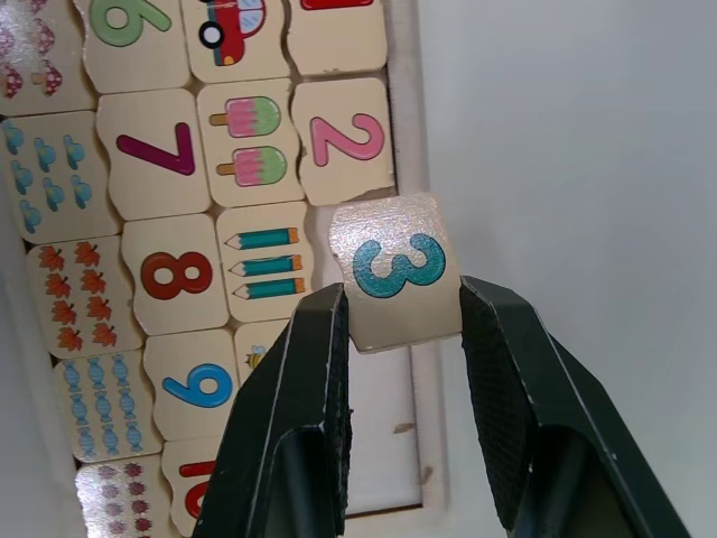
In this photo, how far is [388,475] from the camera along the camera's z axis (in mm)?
157

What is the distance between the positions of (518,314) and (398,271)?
28mm

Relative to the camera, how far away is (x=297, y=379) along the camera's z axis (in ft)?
0.223

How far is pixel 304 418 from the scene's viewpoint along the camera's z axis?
62mm

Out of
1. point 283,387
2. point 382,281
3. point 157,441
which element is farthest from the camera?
point 157,441

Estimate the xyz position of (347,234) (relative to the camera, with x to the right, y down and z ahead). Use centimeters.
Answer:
(-0.2, -0.7, 10.0)

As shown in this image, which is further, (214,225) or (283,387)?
(214,225)

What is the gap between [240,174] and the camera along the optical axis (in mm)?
130

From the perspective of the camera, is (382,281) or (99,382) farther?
(99,382)

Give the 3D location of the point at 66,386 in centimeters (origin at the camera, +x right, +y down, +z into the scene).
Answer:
(-9.2, 3.7, 13.8)

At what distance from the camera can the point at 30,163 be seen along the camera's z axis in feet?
0.408

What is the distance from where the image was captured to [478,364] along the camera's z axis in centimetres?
8.7

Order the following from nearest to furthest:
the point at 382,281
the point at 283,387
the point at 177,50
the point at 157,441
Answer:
the point at 283,387 → the point at 382,281 → the point at 177,50 → the point at 157,441

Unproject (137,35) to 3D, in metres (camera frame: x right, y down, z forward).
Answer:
(-0.060, -0.064, 0.120)

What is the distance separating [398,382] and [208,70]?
11.3 centimetres

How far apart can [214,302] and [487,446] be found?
9.0 centimetres

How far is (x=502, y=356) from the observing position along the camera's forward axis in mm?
72

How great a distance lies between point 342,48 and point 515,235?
0.079 metres

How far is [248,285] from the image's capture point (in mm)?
136

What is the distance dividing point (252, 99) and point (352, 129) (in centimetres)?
3.0

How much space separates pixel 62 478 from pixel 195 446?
47 millimetres

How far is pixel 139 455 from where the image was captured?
0.145m
